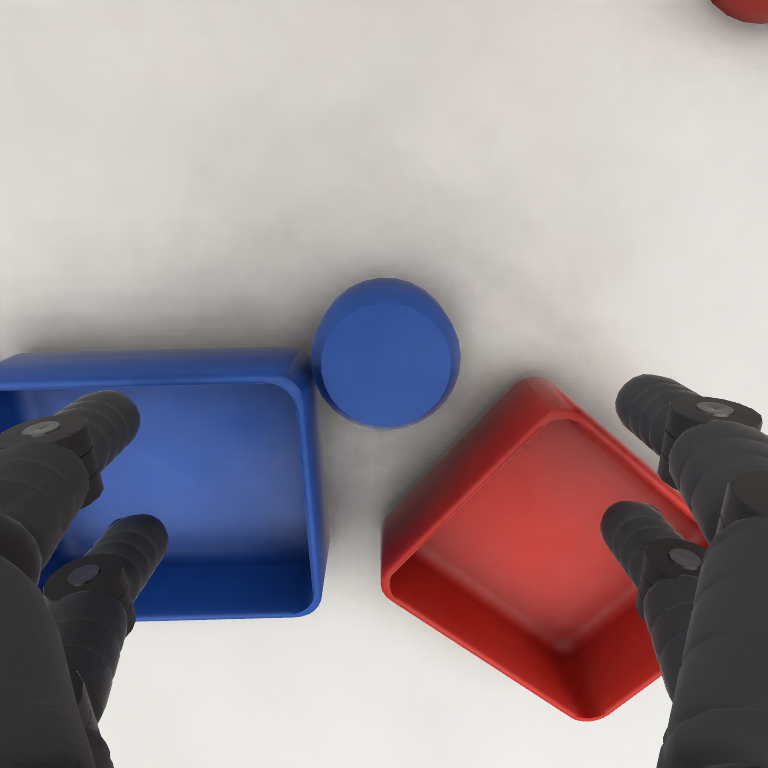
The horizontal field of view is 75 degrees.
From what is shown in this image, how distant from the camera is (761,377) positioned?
18.2 centimetres

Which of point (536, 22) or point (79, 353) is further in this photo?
point (79, 353)

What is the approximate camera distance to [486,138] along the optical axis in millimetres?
155

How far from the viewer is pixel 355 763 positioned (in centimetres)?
25.1

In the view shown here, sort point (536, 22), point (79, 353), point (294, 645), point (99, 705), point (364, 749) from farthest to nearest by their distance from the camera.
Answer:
point (364, 749) → point (294, 645) → point (79, 353) → point (536, 22) → point (99, 705)

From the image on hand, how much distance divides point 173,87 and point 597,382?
16.9 centimetres

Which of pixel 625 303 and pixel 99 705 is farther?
pixel 625 303

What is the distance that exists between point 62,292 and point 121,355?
1.22 inches

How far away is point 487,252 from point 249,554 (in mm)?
147

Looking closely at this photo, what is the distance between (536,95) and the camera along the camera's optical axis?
151 millimetres

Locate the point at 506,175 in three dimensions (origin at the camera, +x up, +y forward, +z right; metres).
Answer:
(0.066, 0.158, 0.039)

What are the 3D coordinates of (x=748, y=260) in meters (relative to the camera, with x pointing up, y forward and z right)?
(0.041, 0.168, 0.122)

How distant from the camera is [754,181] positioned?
0.160 metres

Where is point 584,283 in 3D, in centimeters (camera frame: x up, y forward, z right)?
(3.4, 17.0, 6.8)

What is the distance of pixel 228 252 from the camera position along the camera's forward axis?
166 millimetres

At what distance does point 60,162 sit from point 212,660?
0.208 m

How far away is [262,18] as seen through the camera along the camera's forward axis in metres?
0.144

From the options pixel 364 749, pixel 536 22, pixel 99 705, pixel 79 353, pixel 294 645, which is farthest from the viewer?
pixel 364 749

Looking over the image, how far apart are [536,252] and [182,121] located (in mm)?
118

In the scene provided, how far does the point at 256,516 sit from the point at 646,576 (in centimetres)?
13.8

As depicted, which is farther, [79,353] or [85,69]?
[79,353]

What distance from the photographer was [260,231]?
0.164 metres

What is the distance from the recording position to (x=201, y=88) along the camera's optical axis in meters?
0.150
